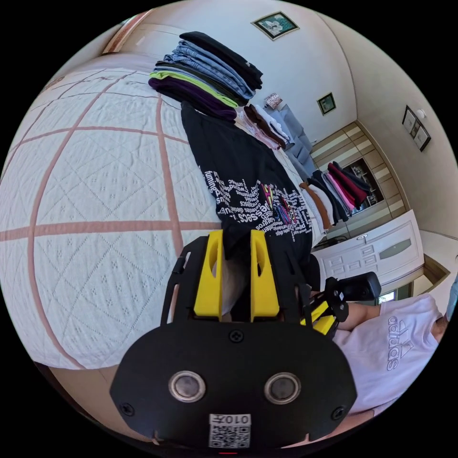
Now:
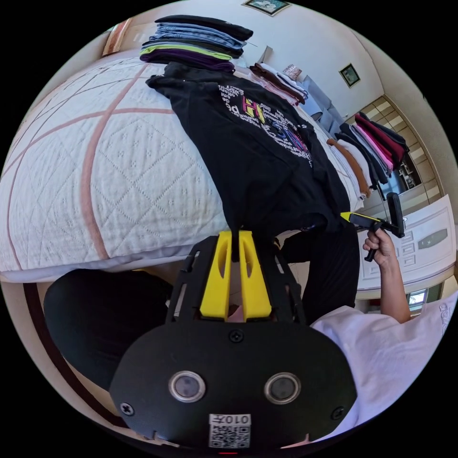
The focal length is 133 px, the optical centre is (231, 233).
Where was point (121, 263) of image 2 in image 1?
hidden
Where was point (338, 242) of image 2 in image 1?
[306, 275]
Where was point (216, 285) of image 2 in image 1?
moved
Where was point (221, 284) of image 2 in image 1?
moved
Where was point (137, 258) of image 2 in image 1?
hidden
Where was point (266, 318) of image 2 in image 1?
on the gripper
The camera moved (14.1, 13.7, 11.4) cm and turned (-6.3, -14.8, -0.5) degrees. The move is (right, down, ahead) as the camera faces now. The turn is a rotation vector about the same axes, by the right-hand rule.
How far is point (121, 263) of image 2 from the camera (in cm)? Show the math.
Match in image 1: hidden, so can't triangulate
Depth ≈ 15.3 cm
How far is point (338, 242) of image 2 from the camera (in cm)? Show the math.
Match in image 1: (306, 275)
Lens distortion: too large to triangulate
Depth ≈ 43.6 cm
